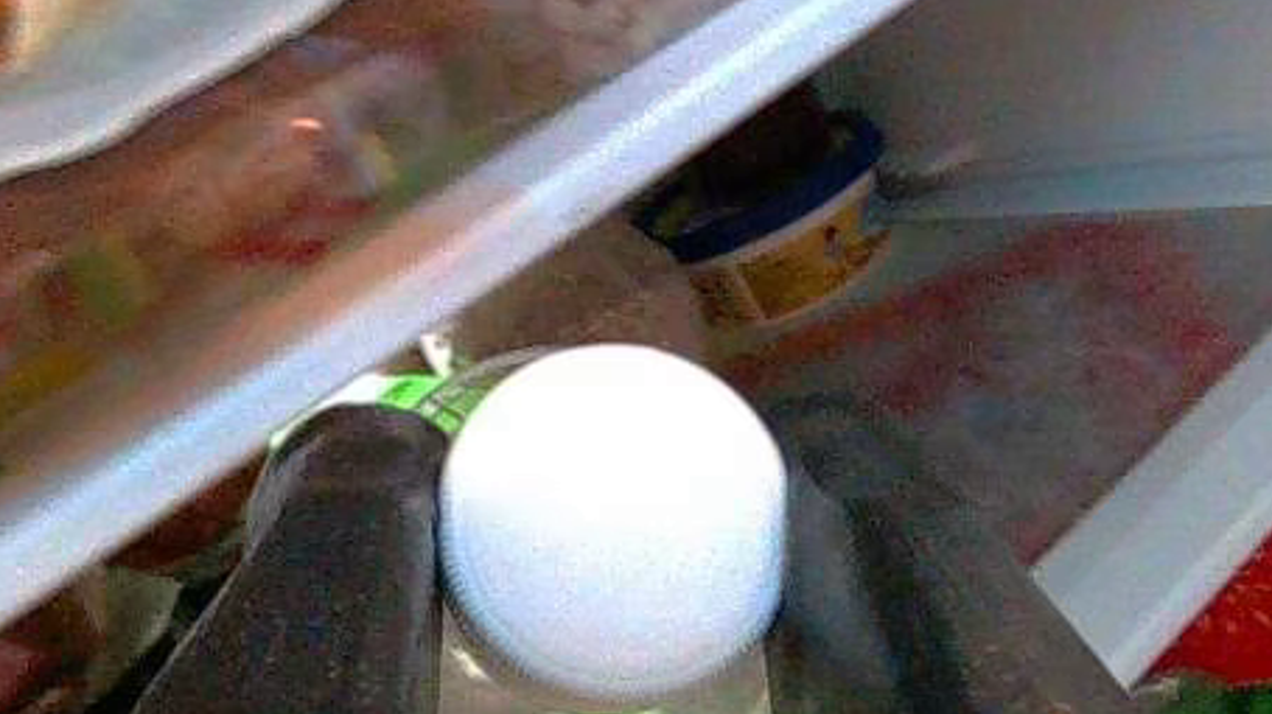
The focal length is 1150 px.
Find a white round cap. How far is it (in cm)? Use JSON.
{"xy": [612, 483], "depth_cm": 8.7}
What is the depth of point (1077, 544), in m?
0.270
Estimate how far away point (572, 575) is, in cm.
8.5
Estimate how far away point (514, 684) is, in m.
0.088
